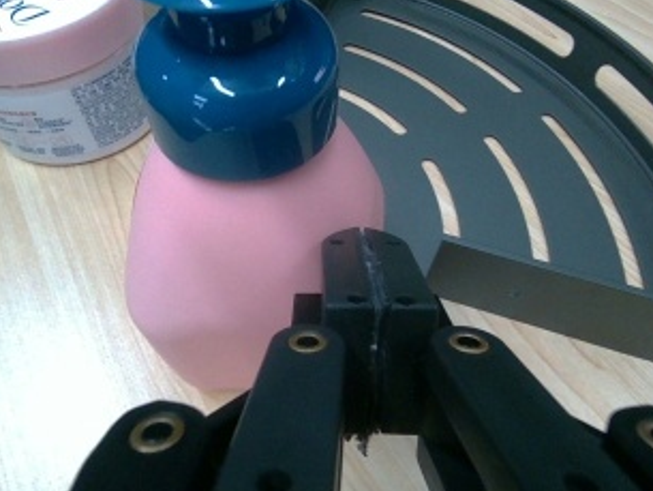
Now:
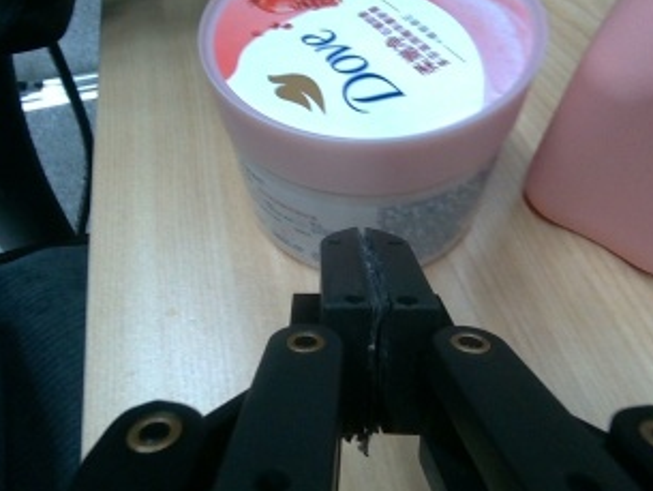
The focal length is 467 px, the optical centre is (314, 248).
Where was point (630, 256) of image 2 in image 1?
hidden
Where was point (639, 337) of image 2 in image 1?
hidden
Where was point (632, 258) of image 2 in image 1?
hidden
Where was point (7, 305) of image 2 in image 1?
out of view
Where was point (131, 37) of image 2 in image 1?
out of view
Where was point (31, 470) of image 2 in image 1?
out of view
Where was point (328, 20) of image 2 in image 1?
out of view
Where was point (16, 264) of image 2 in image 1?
out of view
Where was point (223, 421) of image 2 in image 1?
on the gripper
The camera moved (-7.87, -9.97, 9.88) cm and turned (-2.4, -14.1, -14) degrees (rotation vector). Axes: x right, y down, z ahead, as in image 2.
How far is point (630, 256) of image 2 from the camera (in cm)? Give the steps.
In image 1: hidden, so can't triangulate
Estimated depth: about 15.6 cm
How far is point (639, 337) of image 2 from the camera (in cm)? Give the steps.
In image 1: hidden, so can't triangulate
Estimated depth: about 14.9 cm
